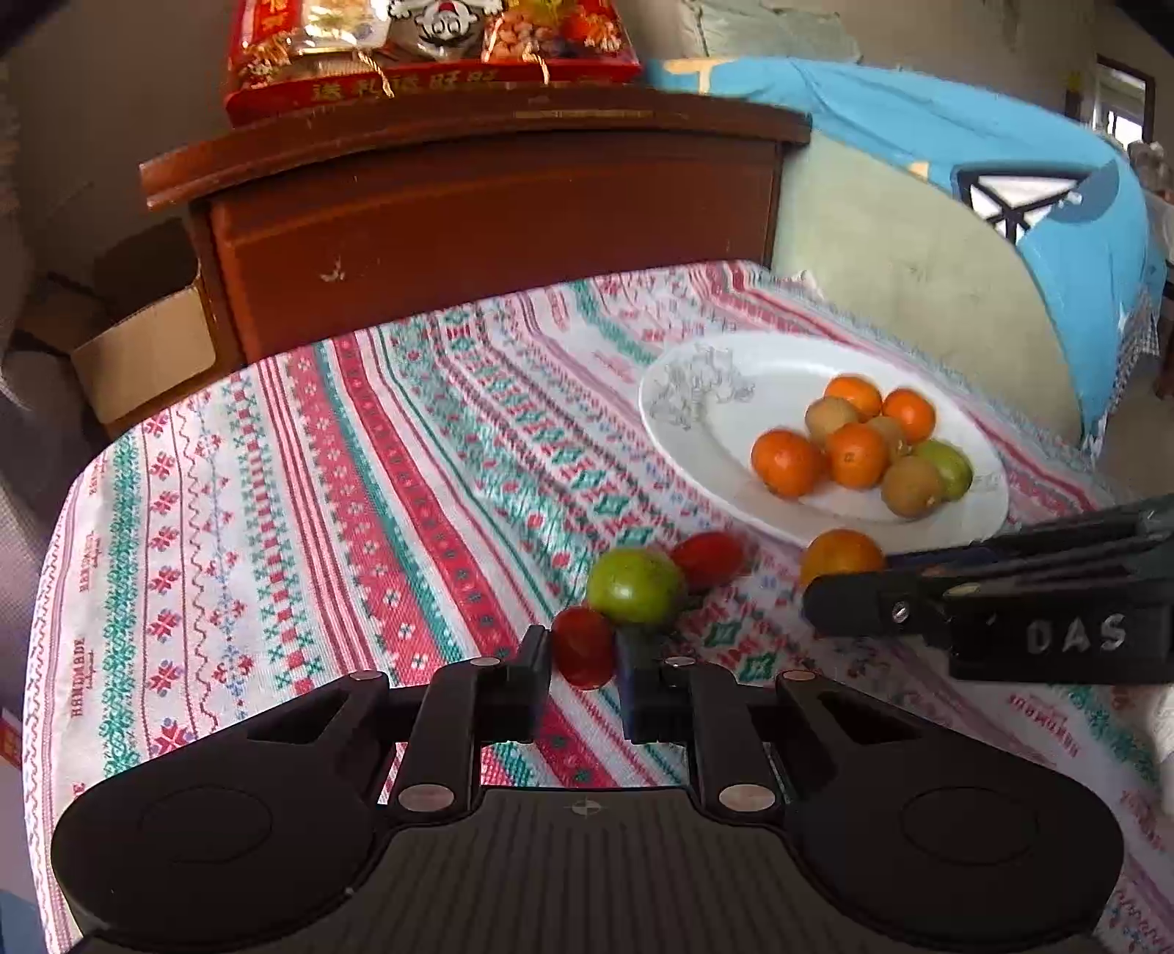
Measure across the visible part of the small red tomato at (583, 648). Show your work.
True span ≈ 2.6 cm
Edge pixels: (582, 606), (585, 689)
Apparent span = √((585 - 582)² + (689 - 606)²) = 83 px
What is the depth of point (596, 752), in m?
0.149
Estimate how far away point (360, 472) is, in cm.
24.2
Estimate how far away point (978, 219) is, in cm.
28.4
